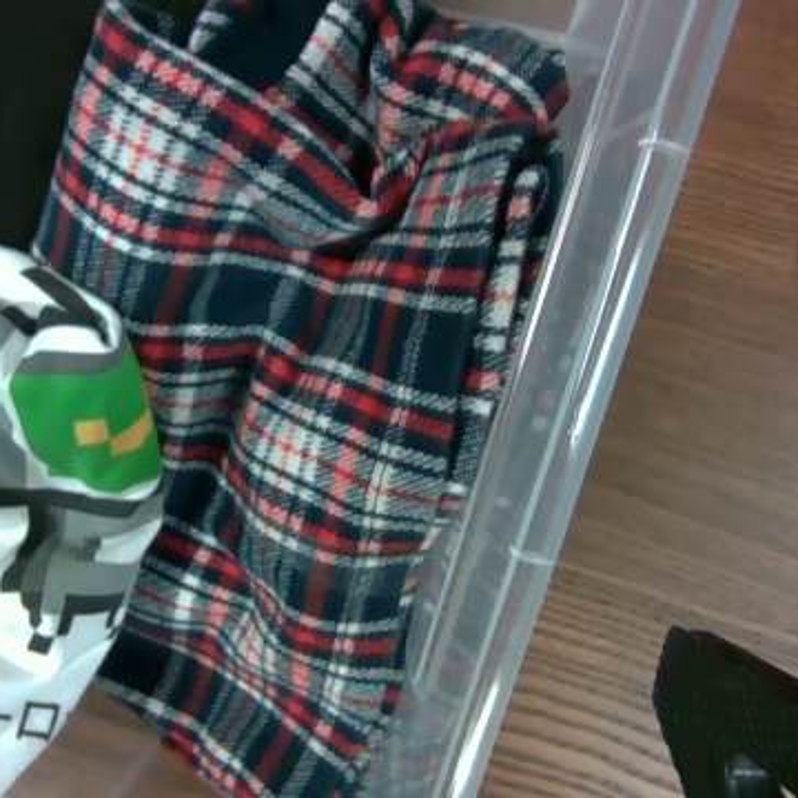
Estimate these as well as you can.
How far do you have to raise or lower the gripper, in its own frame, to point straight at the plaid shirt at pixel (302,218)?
The gripper should go 33 mm up.
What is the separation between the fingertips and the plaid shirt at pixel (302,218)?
My estimate: 134 mm.
